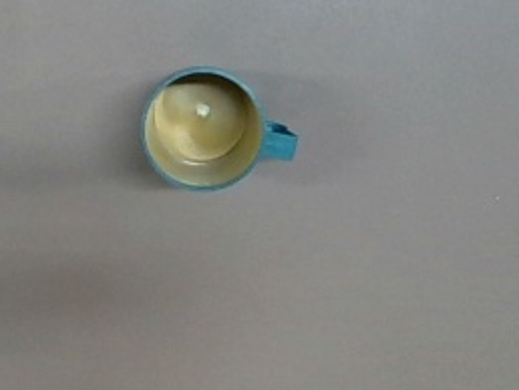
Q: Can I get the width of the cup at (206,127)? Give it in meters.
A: About 0.093 m.
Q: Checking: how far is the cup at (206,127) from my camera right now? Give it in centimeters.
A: 60.8 cm from the camera.
